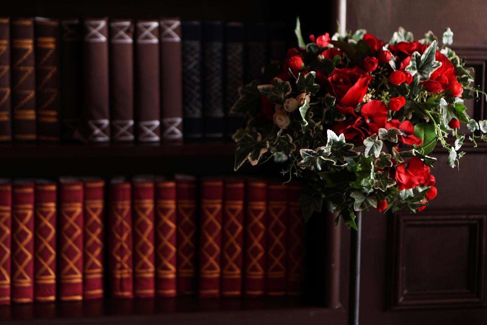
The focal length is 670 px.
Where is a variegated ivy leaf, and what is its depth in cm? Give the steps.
Position in the image: (276, 91)
Edge pixels: (258, 91), (290, 91)
Apparent size = 290 - 258 = 32 px
Real size ≈ 5.2 cm
Distance = focal length * real size / apparent size = 670 * 5.2 / 32 = 108.9 cm
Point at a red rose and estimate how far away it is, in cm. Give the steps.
Position in the image: (349, 85)
Edge pixels: (336, 67), (361, 100)
Apparent size = sqrt((361 - 336)^2 + (100 - 67)^2) = 41 px
Real size ≈ 6.5 cm
Distance = focal length * real size / apparent size = 670 * 6.5 / 41 = 106.2 cm
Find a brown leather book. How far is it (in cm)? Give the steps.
Position in the image: (96, 79)
Edge pixels: (95, 18), (98, 141)
Apparent size = sqrt((98 - 95)^2 + (141 - 18)^2) = 123 px
Real size ≈ 23.8 cm
Distance = focal length * real size / apparent size = 670 * 23.8 / 123 = 129.6 cm
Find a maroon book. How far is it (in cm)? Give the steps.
Position in the image: (70, 239)
Edge pixels: (69, 178), (69, 300)
Apparent size = 300 - 178 = 122 px
Real size ≈ 23.9 cm
Distance = focal length * real size / apparent size = 670 * 23.9 / 122 = 131.3 cm
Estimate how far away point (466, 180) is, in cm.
138.0
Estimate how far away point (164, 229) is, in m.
1.343
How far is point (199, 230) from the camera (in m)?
1.367
